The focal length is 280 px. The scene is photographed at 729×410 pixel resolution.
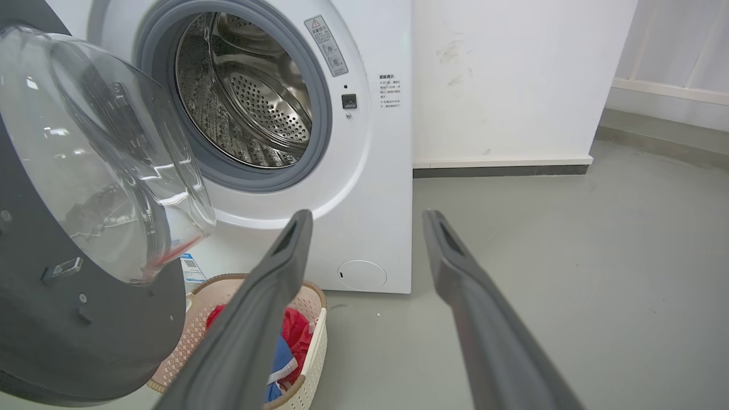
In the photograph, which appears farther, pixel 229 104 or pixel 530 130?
pixel 530 130

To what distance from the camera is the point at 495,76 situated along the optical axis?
896 millimetres

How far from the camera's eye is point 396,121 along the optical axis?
0.422 m

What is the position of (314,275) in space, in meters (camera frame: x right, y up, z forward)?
(-0.112, -0.174, 0.660)

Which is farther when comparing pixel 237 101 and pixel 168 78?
pixel 237 101

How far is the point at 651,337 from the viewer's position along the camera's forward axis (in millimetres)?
542

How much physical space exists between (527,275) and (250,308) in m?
0.794

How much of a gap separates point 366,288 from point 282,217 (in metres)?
0.261

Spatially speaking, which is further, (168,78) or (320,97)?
(168,78)

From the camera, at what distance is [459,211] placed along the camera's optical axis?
946 millimetres

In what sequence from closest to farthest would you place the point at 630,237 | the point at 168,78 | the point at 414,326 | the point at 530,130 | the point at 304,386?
the point at 304,386
the point at 168,78
the point at 414,326
the point at 630,237
the point at 530,130

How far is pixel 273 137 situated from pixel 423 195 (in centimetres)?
55.9

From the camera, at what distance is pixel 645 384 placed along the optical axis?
47.7 cm

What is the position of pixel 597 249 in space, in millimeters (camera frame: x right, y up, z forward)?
(642, -129, 747)

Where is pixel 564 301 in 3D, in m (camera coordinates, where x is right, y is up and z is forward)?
(0.467, -0.230, 0.635)

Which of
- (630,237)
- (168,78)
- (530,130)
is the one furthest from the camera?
(530,130)

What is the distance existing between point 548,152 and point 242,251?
1066 millimetres

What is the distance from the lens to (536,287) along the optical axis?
26.57 inches

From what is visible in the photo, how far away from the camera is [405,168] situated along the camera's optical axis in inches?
18.33

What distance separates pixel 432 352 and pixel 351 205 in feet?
1.153

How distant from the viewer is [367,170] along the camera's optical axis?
18.76 inches

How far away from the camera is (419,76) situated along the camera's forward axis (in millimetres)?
923

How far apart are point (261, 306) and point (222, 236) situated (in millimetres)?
619
